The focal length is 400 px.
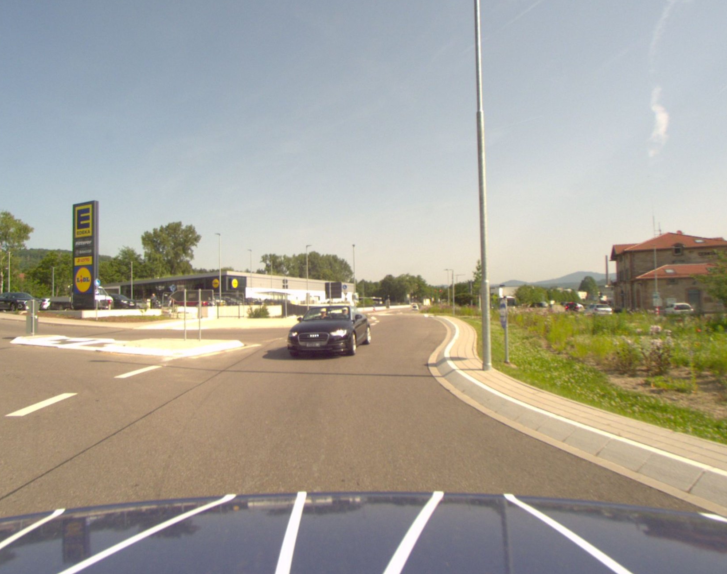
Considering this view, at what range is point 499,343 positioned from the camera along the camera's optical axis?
12910 mm

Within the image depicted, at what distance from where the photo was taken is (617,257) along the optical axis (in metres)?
74.0

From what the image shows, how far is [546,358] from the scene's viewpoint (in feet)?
32.6

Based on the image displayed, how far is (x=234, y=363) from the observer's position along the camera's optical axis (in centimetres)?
1064

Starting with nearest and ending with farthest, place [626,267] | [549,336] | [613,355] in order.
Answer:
[613,355] → [549,336] → [626,267]

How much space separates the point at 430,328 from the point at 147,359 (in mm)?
12952

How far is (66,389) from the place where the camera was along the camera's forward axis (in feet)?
23.8

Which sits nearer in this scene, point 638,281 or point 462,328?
point 462,328

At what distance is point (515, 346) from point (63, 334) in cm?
1951

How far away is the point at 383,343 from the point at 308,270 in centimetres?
3201

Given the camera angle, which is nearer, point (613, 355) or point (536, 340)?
point (613, 355)

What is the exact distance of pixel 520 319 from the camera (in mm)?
21182

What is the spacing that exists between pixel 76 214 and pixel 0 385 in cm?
2489

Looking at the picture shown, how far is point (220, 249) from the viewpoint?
4257cm

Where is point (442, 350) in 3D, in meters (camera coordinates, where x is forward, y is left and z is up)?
(11.91, -2.11, -1.80)

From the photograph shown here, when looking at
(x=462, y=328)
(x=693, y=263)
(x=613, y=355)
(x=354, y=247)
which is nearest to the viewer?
(x=613, y=355)

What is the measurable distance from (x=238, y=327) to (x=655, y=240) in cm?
6065

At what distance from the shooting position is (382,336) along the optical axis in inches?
655

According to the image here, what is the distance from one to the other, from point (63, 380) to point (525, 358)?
10914 mm

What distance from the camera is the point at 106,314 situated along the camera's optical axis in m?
26.1

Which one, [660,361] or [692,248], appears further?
[692,248]

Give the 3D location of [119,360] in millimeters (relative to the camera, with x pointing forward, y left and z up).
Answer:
(10846, 7200, -2163)

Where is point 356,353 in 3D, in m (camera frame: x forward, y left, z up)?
(10.99, 0.29, -1.79)
